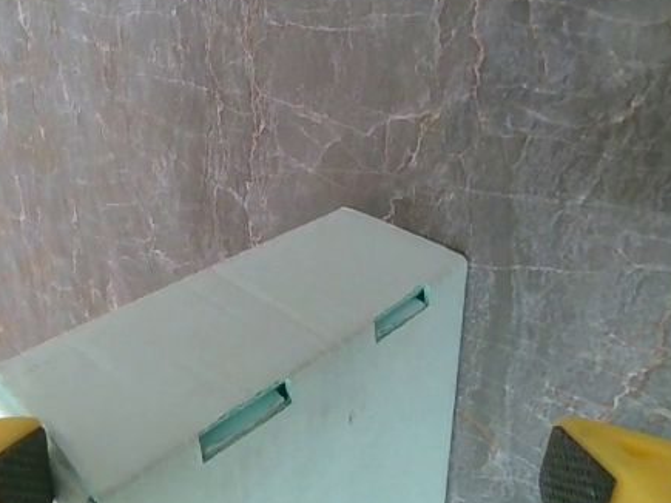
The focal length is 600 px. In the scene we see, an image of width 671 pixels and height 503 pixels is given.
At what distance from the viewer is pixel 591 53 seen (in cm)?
11.7

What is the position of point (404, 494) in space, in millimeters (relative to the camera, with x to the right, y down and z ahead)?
(18, 64, 163)

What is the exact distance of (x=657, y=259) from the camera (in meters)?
0.124

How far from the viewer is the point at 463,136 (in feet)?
0.462

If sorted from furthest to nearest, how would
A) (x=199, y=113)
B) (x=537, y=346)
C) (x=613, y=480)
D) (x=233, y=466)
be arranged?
(x=199, y=113) > (x=537, y=346) > (x=233, y=466) > (x=613, y=480)

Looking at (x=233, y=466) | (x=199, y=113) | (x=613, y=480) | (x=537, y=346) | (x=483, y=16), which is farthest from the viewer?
(x=199, y=113)

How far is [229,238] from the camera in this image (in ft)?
0.699

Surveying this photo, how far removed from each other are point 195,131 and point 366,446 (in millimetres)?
121

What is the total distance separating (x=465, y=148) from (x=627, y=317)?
0.050 meters

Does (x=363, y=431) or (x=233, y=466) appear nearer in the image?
(x=233, y=466)

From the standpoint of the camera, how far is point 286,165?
0.182 m

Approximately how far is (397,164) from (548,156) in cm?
3.9

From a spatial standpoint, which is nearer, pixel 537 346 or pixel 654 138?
pixel 654 138

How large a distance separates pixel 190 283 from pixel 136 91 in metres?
0.118

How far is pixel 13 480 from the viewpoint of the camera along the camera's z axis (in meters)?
0.080

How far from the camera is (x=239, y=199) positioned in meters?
0.202

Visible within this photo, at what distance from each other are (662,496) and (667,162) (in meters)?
0.069

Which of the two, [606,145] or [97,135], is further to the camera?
[97,135]

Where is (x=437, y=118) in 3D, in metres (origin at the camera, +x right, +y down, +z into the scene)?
(0.024, -0.032, 0.144)

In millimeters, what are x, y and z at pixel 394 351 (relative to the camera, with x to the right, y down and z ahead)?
(13, 22, 135)

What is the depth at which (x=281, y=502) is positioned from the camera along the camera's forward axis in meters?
0.119

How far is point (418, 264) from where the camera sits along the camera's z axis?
145 mm

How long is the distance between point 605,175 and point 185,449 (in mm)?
95
